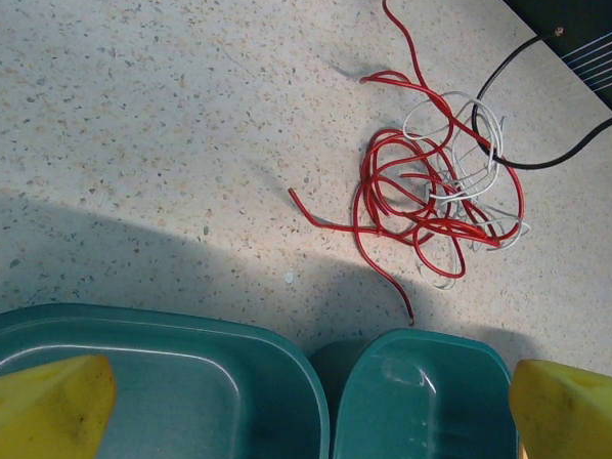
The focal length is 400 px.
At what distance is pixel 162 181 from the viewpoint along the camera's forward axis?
0.749 feet

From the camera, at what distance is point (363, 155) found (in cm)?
32.3

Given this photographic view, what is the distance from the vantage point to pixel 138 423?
0.649 feet

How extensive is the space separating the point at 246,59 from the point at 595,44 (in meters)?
0.565

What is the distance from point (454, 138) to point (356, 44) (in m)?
0.136

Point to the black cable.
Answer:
[535,166]

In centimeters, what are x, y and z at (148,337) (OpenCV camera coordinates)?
(-7.8, 5.4, 19.6)

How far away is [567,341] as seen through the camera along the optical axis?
0.467 m

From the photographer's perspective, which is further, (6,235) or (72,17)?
(72,17)

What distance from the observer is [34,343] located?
17.5cm

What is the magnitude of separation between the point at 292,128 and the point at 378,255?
0.118 metres

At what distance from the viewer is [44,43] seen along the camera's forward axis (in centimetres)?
20.5

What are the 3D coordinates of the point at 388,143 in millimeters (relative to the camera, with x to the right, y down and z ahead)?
(70, -73, 340)

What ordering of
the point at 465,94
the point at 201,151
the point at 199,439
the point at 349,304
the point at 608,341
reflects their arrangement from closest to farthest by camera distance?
the point at 199,439 → the point at 201,151 → the point at 349,304 → the point at 465,94 → the point at 608,341

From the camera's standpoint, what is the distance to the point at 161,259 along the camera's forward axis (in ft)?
0.726

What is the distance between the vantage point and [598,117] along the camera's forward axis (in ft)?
2.104

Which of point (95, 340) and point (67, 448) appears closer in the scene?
point (67, 448)

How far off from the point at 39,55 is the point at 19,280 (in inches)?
4.51
